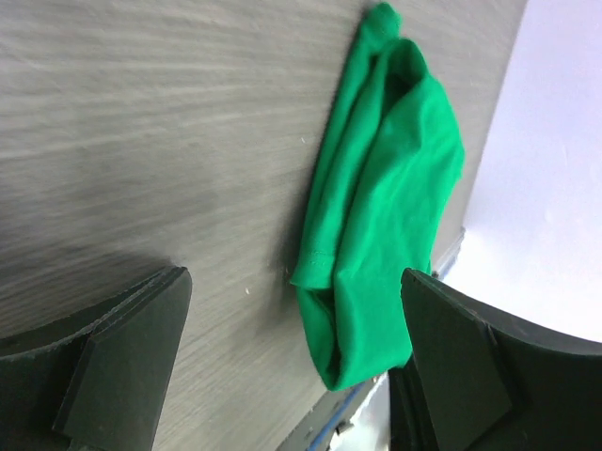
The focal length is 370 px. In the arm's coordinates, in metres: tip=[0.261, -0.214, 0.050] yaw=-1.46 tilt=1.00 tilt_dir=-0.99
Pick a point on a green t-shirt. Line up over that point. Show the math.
Green t-shirt: pixel (391, 152)
Going straight down, the gripper lands at: (222, 243)
Offset right in the image ~ 0.100 m
Offset up in the image ~ 0.026 m
Image right, in the arm's axes = (cos(yaw), sin(yaw)) = (cos(-1.46), sin(-1.46)) = (0.111, -0.994)
Image up, in the arm's axes = (-sin(yaw), cos(yaw)) = (0.994, 0.111)
Move = offset right * image right + offset up * image up = 0.100 * (0.111, -0.994) + 0.026 * (0.994, 0.111) = (0.037, -0.097) m
New position = tip + move = (0.261, -0.214) + (0.037, -0.097) = (0.298, -0.311) m
Length of the move = sqrt(0.037**2 + (-0.097)**2) = 0.104 m
Lined up already (within 0.02 m)? 0.104 >= 0.02, so no
